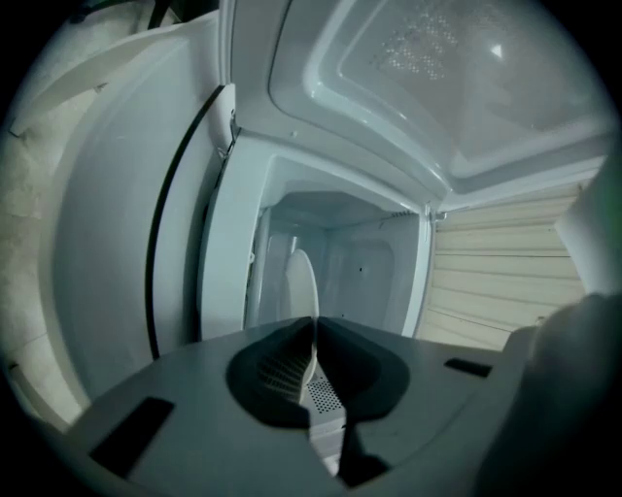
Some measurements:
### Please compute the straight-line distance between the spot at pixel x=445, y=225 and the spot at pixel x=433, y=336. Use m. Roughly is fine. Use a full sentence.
Taking depth into account, the spot at pixel x=445, y=225 and the spot at pixel x=433, y=336 are 1.3 meters apart.

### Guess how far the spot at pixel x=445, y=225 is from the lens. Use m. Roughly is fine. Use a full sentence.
From the viewpoint of this photo, the spot at pixel x=445, y=225 is 1.4 meters away.

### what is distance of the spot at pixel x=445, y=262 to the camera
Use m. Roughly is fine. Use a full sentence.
The distance between the lens and the spot at pixel x=445, y=262 is 1.3 meters.

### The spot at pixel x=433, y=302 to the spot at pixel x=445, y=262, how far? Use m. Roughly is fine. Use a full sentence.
As the crow flies, the spot at pixel x=433, y=302 to the spot at pixel x=445, y=262 is 0.5 meters.

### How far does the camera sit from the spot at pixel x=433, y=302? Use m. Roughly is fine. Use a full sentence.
Relative to the camera, the spot at pixel x=433, y=302 sits at a depth of 1.4 meters.

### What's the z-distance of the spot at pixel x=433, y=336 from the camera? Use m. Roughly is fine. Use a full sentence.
The camera depth at the spot at pixel x=433, y=336 is 1.3 meters.

